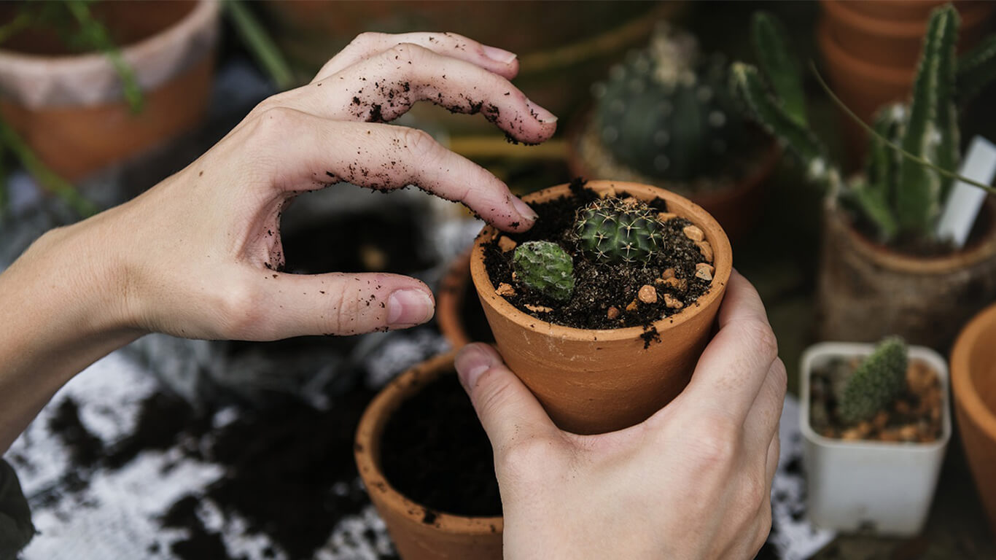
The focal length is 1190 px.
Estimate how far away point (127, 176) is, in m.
0.705
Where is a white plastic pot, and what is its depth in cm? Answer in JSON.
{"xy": [870, 465], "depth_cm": 51.0}
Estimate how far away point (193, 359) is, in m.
0.599
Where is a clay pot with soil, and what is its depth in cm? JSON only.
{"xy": [604, 298], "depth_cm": 40.1}
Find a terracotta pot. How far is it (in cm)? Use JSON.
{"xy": [606, 356], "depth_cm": 38.5}
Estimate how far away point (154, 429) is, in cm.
60.5
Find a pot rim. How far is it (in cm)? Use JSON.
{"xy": [623, 332], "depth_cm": 38.0}
